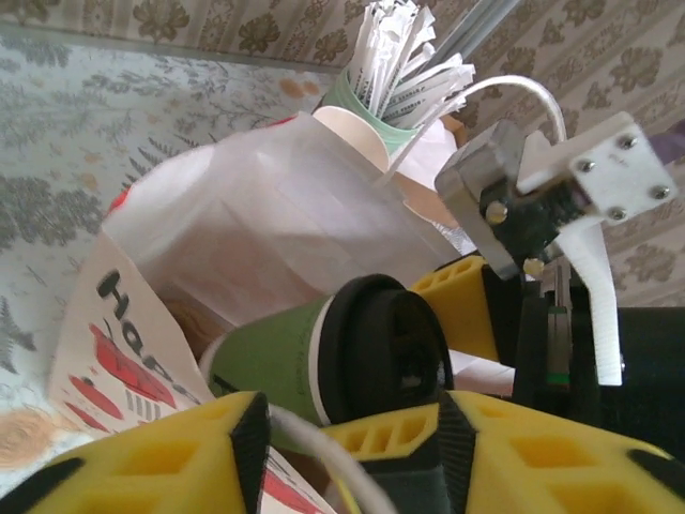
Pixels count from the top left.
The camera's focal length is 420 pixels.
Prompt: Depth estimate for the surface at (467, 277), please.
[A] 14.0 cm
[B] 20.4 cm
[C] 29.5 cm
[D] 9.7 cm
Response: B

Prompt: Could you figure out which of the surface at (475, 230) and the cream cup at pixel (353, 133) is farther away?
[A] the surface at (475, 230)
[B] the cream cup at pixel (353, 133)
Response: B

Prompt: Which is closer: the surface at (629, 53), the surface at (318, 408)?
[A] the surface at (629, 53)
[B] the surface at (318, 408)
Response: B

Prompt: how far away is the takeout coffee at pixel (343, 359) from the camera in this shot
[A] 16.5 cm
[B] 31.6 cm
Response: A

Prompt: nearer the camera? the surface at (536, 290) or the surface at (563, 437)
[A] the surface at (536, 290)
[B] the surface at (563, 437)
Response: B

Prompt: Need depth of the surface at (276, 74) from the camera.
[A] 62.7 cm
[B] 91.2 cm
Response: A

Prompt: Kindly provide the distance between the takeout coffee at pixel (343, 359) and the cream cup at pixel (353, 133).
[A] 20.7 cm
[B] 29.7 cm
Response: B

